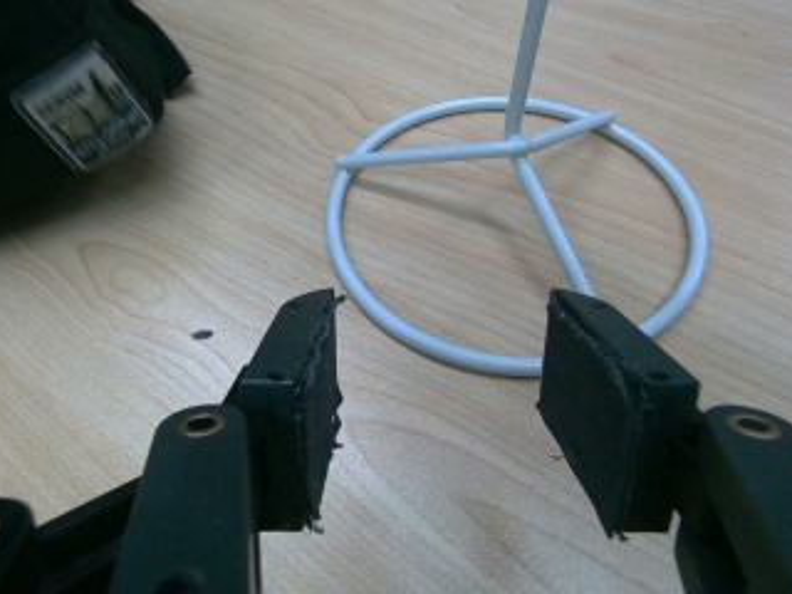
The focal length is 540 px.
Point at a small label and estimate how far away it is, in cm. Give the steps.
Position in the image: (80, 105)
Endpoints: (43, 140), (126, 81)
Size in the image = sqrt((126 - 43)**2 + (140 - 81)**2) = 102 px
Real size ~ 3.4 cm
Distance from the camera = focal length * real size / size in the image = 540 * 3.4 / 102 = 18.0 cm
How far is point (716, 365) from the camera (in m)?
0.162
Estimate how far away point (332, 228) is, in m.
0.193
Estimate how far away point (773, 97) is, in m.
0.238
